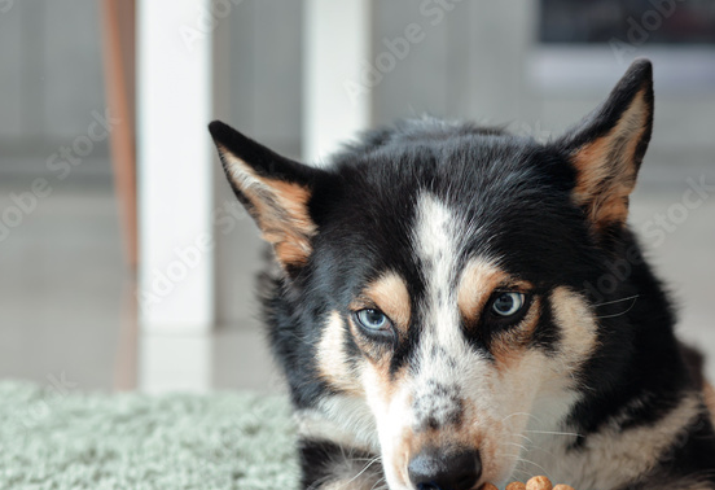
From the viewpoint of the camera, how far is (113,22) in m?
3.87

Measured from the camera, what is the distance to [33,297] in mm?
3476

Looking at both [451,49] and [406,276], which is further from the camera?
[451,49]

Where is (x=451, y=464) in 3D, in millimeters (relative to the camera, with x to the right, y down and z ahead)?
(93, 217, 1248)

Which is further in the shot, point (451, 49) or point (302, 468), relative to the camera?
point (451, 49)

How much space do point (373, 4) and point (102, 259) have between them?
1.38 meters

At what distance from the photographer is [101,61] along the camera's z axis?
20.2 feet

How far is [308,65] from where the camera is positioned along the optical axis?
3509 millimetres

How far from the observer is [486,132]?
68.7 inches

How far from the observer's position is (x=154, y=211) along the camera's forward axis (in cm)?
303

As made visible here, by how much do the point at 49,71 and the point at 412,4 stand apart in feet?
5.97

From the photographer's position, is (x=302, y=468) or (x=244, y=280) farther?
(x=244, y=280)

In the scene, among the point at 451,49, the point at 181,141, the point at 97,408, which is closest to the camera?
the point at 97,408

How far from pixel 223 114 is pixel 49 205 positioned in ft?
9.38

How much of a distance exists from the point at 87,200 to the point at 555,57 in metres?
2.32

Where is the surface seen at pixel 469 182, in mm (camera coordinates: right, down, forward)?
(126, -71, 1420)

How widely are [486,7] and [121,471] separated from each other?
454 centimetres

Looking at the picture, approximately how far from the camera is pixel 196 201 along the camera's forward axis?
9.91 ft

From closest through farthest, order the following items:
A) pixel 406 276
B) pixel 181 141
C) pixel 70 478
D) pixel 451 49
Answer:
pixel 406 276 < pixel 70 478 < pixel 181 141 < pixel 451 49

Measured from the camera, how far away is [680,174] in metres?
6.06

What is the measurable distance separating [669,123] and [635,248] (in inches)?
176

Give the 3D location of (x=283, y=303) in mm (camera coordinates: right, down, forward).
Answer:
(-95, 75, 1603)

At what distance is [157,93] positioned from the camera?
298cm
